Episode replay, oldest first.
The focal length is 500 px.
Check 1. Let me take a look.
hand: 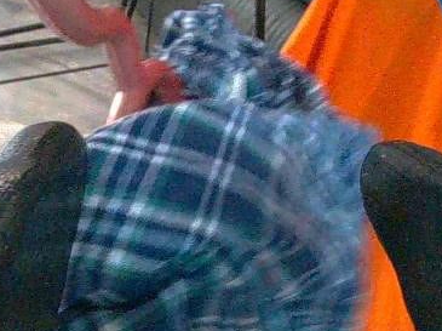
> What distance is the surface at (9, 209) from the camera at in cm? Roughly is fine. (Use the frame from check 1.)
7 centimetres
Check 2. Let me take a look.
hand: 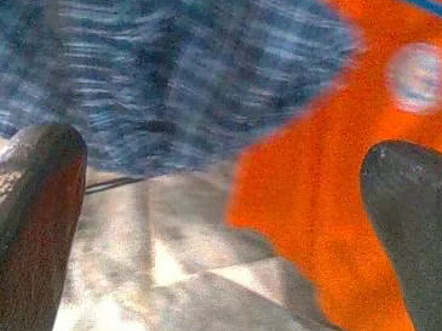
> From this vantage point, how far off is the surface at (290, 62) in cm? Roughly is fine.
30 centimetres
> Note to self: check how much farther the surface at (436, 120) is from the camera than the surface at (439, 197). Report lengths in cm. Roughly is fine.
45 centimetres
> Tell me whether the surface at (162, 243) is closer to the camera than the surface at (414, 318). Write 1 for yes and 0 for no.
0
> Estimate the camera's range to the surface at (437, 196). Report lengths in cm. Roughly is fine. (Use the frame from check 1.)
8 centimetres
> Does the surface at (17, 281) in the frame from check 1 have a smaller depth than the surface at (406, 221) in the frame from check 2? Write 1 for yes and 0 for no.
1
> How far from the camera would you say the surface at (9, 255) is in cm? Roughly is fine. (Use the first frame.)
6 centimetres
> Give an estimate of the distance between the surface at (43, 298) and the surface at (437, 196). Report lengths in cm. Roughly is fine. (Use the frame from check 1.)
6 centimetres
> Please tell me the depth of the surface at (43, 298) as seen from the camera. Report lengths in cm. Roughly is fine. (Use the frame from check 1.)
8 centimetres
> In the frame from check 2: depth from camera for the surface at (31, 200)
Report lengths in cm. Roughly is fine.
7 centimetres
